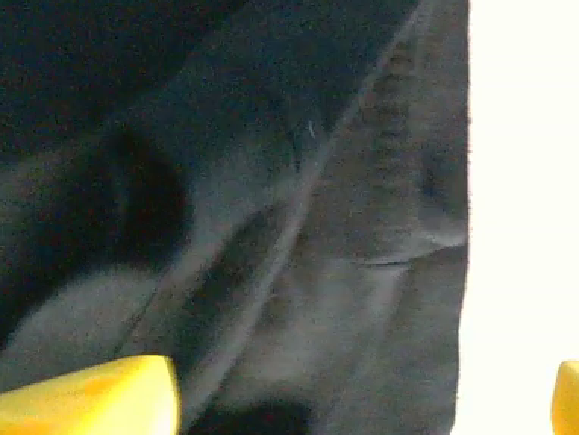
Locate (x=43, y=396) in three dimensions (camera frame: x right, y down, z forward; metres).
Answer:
(-0.031, 0.023, 0.081)

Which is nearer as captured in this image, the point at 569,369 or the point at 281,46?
the point at 569,369

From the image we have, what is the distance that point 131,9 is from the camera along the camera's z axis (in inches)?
6.07

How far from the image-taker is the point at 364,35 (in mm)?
150

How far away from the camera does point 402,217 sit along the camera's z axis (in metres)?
0.182

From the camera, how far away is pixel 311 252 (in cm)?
17.6

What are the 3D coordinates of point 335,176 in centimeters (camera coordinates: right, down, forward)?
(1.4, -1.2, 17.4)

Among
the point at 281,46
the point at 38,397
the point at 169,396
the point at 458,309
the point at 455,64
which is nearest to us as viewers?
the point at 38,397

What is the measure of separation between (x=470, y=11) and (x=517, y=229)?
0.076 metres

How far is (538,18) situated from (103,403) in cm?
16.9

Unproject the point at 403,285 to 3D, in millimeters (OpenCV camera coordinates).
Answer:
(38, 22, 195)

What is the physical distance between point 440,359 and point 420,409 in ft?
0.063

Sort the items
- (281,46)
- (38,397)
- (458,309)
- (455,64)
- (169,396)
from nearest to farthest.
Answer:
(38,397)
(169,396)
(281,46)
(455,64)
(458,309)

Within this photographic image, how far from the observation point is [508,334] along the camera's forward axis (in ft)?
0.694

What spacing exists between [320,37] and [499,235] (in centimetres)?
9.8

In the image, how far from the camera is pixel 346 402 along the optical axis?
204 mm

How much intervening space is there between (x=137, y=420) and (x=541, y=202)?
159 mm

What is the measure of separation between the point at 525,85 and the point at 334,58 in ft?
0.251

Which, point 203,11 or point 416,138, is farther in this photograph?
point 416,138

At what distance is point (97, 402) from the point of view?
0.259 feet

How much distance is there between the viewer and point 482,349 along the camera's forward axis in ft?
0.694

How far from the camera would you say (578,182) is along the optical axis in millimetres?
199
